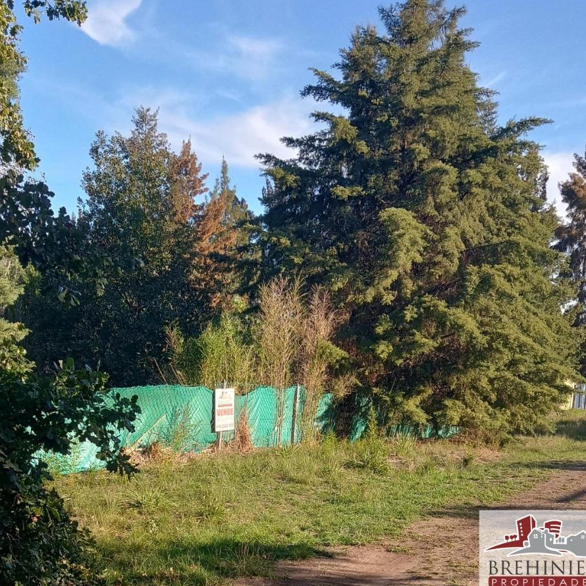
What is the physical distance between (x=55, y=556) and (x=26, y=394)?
139 centimetres

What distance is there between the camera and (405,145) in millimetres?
19681

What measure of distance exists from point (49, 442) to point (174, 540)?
349 centimetres

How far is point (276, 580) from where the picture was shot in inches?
241

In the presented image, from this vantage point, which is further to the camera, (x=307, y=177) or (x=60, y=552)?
(x=307, y=177)

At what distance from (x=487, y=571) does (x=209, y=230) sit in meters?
28.8

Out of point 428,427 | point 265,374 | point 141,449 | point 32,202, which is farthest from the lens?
point 428,427

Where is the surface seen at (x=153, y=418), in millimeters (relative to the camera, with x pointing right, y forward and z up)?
(-2640, 11821, -2365)

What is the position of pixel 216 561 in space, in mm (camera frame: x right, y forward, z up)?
(-778, 6427, -2753)

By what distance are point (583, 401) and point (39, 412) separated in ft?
127

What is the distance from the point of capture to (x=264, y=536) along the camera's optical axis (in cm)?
739

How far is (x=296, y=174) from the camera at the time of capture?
20.3m

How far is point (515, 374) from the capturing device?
18357mm

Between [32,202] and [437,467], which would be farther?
[437,467]

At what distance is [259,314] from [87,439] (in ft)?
41.7

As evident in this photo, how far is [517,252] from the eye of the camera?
17.8 m

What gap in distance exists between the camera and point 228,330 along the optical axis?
578 inches

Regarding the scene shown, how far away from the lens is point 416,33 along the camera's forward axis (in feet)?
66.5

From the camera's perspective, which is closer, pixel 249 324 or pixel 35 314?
pixel 249 324

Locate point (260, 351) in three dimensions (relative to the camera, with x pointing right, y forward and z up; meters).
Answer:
(-0.76, 14.64, -1.38)

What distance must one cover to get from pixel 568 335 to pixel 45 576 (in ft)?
79.9

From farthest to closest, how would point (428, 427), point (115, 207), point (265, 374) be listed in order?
point (115, 207) → point (428, 427) → point (265, 374)

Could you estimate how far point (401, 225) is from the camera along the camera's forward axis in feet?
54.2
